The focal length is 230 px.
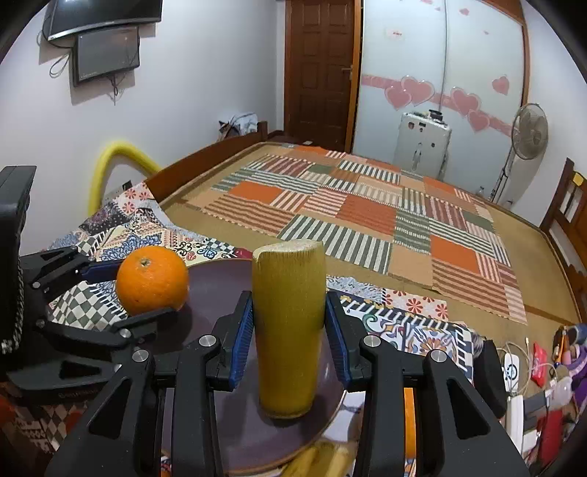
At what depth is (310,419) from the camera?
0.382 feet

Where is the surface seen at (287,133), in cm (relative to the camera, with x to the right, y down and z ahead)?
(0.3, -138.5, 261.3)

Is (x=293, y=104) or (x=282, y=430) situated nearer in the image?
(x=282, y=430)

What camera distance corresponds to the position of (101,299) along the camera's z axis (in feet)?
0.671

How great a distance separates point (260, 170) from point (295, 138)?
6.436ft

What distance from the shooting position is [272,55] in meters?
1.908

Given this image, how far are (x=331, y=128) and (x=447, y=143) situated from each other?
1470 mm

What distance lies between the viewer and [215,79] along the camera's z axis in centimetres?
140.9

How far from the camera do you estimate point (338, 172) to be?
3.036 ft

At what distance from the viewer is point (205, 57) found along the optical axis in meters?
1.202

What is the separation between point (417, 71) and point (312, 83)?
4.126ft

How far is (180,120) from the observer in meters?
1.298

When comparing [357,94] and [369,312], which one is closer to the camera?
[369,312]

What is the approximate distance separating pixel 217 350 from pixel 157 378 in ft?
0.087

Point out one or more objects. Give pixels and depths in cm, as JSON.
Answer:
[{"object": "yellow-green cut cane stalk", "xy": [289, 323], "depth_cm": 10.0}, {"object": "plate", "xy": [221, 415], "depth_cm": 12.5}]

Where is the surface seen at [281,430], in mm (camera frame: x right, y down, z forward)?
(-4, 125, 114)

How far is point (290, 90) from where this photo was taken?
2241 mm
